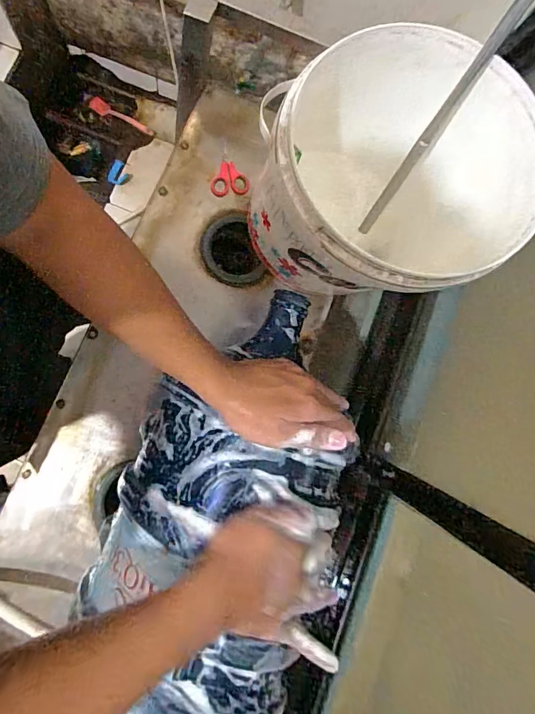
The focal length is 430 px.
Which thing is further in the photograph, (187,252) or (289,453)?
(187,252)

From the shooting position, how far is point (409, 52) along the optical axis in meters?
0.499

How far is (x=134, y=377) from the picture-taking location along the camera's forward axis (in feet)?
2.330

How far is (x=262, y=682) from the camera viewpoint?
520 mm

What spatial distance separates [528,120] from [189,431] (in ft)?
1.715

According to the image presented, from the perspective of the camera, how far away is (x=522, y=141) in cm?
52.4

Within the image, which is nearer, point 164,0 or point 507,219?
point 507,219

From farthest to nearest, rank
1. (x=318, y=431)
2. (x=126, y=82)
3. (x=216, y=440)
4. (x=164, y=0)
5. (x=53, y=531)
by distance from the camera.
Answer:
1. (x=126, y=82)
2. (x=164, y=0)
3. (x=53, y=531)
4. (x=216, y=440)
5. (x=318, y=431)

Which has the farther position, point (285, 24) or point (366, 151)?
point (366, 151)

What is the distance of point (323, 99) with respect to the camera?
63.0 cm

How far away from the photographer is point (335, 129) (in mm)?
681

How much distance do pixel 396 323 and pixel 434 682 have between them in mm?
643

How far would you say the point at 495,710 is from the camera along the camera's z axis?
36.40 inches

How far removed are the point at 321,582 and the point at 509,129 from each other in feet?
1.808

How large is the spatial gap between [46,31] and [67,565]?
4.730 feet

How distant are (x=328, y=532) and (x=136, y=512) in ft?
0.690

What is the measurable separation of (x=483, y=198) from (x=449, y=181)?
2.42 inches

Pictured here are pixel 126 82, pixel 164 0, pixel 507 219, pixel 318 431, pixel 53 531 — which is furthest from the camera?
pixel 126 82

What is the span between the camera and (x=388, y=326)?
0.737m

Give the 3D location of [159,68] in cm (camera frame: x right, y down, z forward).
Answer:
(-33.4, -90.2, 114.8)

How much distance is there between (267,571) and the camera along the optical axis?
0.448m

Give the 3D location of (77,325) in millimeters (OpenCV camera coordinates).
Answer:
(-291, -50, 618)

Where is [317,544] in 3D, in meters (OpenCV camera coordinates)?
(0.040, 0.177, 0.506)
